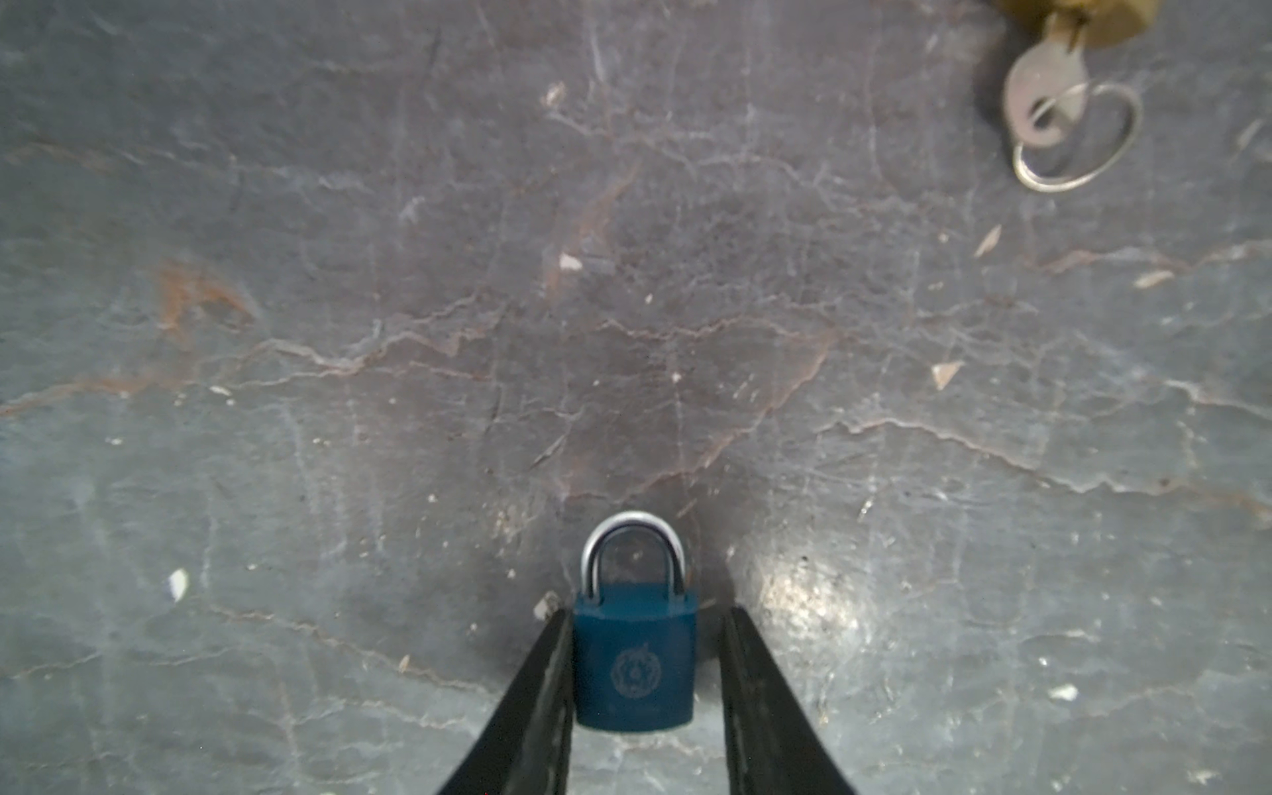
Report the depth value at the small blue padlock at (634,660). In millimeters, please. About 85 mm.
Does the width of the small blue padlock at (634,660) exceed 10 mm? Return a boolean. True
